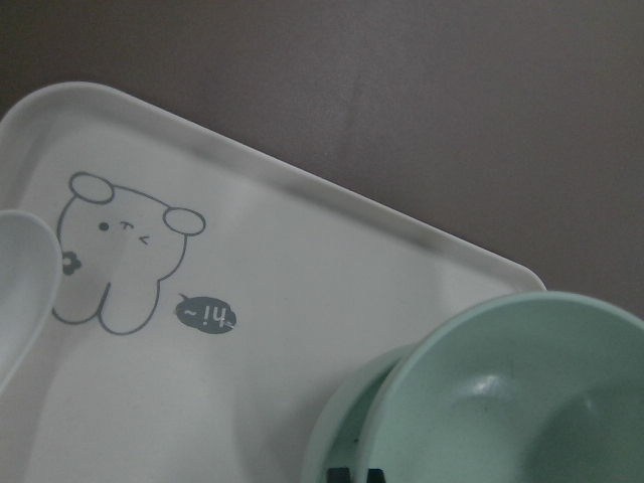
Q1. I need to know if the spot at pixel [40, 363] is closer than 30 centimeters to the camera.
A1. yep

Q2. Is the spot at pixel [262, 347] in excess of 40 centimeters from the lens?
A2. nope

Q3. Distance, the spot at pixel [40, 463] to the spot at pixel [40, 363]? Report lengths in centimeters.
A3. around 4.0 centimeters

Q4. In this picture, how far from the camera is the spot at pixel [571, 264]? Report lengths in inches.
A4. around 12.3 inches

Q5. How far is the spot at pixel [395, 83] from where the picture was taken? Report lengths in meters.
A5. around 0.270 meters

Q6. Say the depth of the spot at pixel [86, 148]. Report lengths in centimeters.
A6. around 20.3 centimeters

